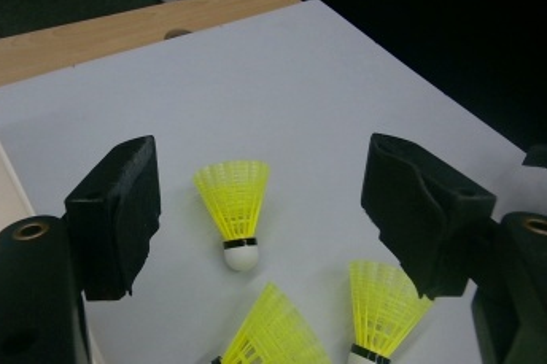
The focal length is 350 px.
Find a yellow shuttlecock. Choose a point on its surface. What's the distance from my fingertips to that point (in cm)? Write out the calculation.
Where the fingertips would meet: at (253, 158), depth ≈ 10.8 cm
Yellow shuttlecock: at (229, 182), depth ≈ 27.3 cm
Forward = object depth − fingertip depth = 27.3 − 10.8 = 16.5 cm
Right of the fingertips ≈ -1.2 cm
Down from the fingertips ≈ 1.1 cm
Straight-line distance = √(forward² + right² + down²) = √(16.5² + (-1.2)² + 1.1²) = 16.6 cm
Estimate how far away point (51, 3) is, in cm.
149.7
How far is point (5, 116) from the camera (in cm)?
31.7
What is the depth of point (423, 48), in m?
0.72
